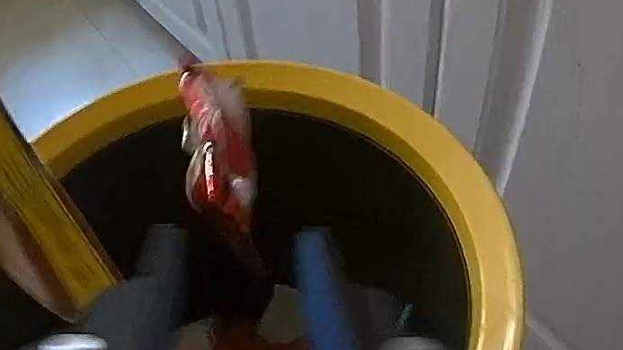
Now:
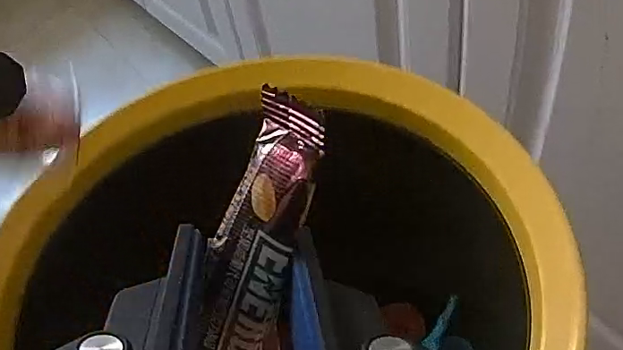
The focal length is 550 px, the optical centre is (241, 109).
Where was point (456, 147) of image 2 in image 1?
[414, 158]
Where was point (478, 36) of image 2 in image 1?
[455, 54]
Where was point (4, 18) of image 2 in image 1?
[0, 3]
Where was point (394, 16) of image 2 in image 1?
[376, 29]
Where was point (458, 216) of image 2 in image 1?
[414, 225]
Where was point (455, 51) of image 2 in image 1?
[432, 68]
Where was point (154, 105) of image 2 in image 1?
[133, 97]
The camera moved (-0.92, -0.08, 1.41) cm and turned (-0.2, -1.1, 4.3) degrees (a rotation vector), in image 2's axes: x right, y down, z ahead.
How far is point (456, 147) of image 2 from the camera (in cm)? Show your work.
Same point in image 1: (414, 158)
Lens distortion: too large to triangulate
Estimated depth ≈ 24.0 cm
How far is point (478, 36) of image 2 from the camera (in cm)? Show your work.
Same point in image 1: (455, 54)
Lens distortion: too large to triangulate
Estimated depth ≈ 39.9 cm
